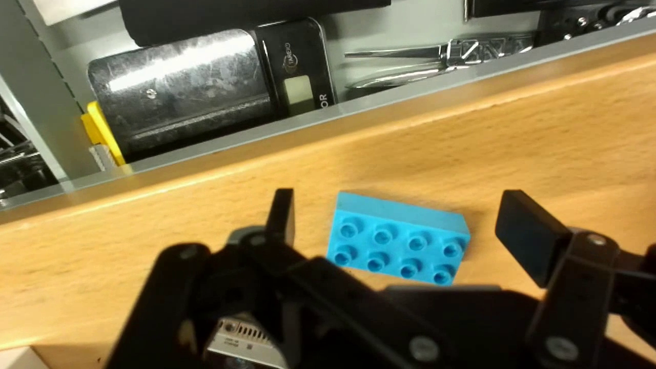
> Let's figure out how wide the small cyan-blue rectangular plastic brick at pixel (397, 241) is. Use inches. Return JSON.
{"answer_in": 1.5}
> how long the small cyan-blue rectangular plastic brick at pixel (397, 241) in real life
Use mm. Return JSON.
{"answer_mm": 68}
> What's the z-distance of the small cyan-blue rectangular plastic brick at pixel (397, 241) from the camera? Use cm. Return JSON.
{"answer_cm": 19.1}
